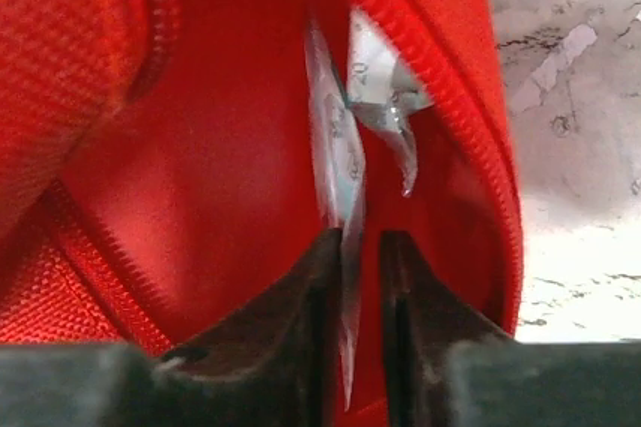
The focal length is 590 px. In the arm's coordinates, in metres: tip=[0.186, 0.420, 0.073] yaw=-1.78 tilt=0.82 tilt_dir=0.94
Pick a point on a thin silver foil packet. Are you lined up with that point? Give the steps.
Thin silver foil packet: pixel (336, 126)
Where the gripper would land, going straight down: (490, 155)
Offset right in the picture ≈ 0.003 m
Offset up in the picture ≈ 0.038 m
Picture right, in the arm's axes = (cos(yaw), sin(yaw)) = (cos(-1.78), sin(-1.78)) = (-0.208, -0.978)
Picture up, in the arm's axes = (-sin(yaw), cos(yaw)) = (0.978, -0.208)
Move = offset right * picture right + offset up * picture up = 0.003 * (-0.208, -0.978) + 0.038 * (0.978, -0.208) = (0.037, -0.011) m
New position = tip + move = (0.186, 0.420) + (0.037, -0.011) = (0.223, 0.409) m
Distance to move = sqrt(0.037^2 + (-0.011)^2) = 0.039 m
Lined up (within 0.02 m)? 0.039 >= 0.02, so no
